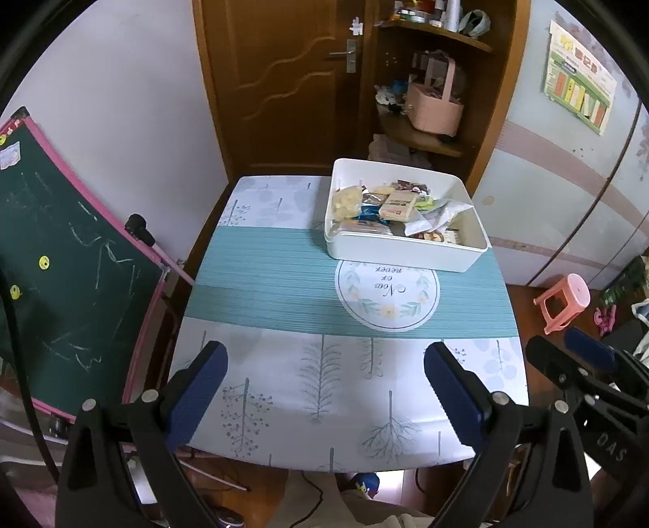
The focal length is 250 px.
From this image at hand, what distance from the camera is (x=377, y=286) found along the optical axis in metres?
0.454

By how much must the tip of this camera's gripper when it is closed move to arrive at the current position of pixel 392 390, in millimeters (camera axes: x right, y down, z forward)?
(110, 144, 220)

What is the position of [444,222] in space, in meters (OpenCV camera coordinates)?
(0.255, -0.111, 0.467)

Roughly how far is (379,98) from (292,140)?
616 millimetres

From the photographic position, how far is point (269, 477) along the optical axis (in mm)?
761

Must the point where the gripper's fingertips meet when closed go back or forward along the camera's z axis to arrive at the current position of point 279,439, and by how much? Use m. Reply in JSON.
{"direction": "forward", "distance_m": 0.179}

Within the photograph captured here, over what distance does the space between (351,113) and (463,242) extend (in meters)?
1.063

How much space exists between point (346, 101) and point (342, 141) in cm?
26.5

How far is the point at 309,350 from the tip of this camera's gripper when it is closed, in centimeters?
27.4

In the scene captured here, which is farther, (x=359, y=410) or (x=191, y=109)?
(x=191, y=109)

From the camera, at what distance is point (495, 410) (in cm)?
6.0

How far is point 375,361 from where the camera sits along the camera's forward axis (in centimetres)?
37.7

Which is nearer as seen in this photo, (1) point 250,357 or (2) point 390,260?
(1) point 250,357

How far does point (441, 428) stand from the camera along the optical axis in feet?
1.013

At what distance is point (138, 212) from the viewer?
80.1 cm

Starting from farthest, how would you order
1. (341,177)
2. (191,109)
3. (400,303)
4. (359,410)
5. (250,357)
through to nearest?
(191,109), (341,177), (400,303), (250,357), (359,410)

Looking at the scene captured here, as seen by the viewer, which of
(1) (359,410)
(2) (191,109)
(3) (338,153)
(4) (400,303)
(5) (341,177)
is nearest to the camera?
(1) (359,410)

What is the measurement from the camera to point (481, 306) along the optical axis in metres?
0.426

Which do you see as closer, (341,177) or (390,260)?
(390,260)

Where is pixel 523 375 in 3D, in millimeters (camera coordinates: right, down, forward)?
(393, 196, 339)

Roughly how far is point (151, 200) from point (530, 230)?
173.1 centimetres

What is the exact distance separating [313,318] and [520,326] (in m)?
1.365

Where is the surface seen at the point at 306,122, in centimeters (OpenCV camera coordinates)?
(-9.3, -87.4, 123.2)

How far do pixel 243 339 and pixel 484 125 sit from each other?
0.870m

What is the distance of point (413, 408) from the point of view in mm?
332

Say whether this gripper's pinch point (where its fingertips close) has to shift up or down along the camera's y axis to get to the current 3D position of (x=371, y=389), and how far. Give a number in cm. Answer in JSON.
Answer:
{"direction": "down", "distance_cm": 14.1}

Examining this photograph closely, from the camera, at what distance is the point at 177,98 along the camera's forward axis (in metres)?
0.820
